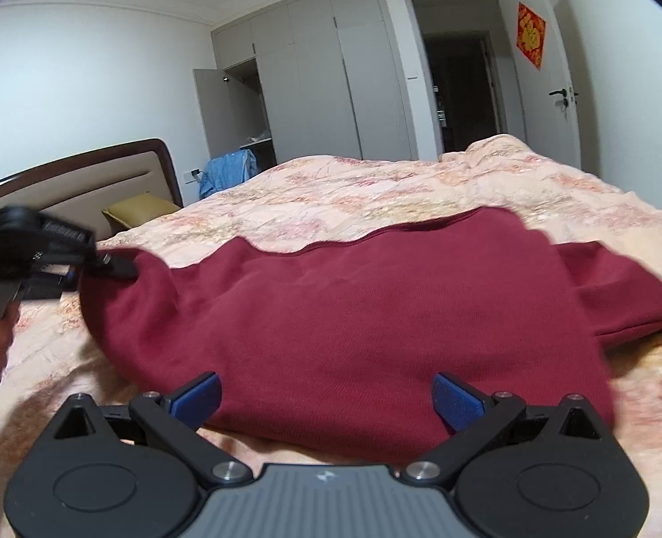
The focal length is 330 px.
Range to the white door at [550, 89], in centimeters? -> 164.6 cm, roughly.
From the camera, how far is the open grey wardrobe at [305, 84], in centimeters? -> Depth: 268.6 cm.
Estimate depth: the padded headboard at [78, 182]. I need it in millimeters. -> It's 1466 mm away.
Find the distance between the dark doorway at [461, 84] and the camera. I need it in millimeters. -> The camera is 3565 mm from the dark doorway at [461, 84].
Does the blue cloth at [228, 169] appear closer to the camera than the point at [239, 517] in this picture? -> no
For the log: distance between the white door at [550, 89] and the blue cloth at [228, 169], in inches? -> Roughly 103.1 in.
